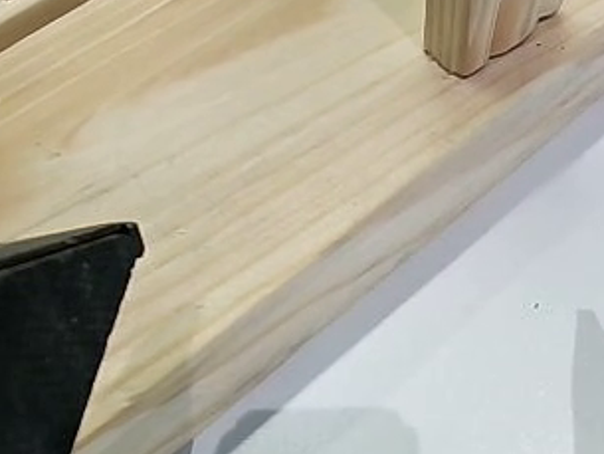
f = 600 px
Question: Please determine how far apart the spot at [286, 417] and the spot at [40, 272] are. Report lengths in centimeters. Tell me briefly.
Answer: Going straight from the spot at [286, 417] to the spot at [40, 272] covers 8.8 cm.

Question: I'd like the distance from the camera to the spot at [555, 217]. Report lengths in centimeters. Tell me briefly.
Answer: In camera coordinates, the spot at [555, 217] has a depth of 15.7 cm.

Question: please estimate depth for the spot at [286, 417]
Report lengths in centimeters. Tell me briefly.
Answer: From the viewpoint of this photo, the spot at [286, 417] is 15.5 cm away.

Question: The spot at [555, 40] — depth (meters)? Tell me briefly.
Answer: From the lens, the spot at [555, 40] is about 0.154 m away.

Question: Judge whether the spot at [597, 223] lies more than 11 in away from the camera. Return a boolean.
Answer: false

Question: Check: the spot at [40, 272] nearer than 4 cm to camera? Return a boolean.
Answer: false

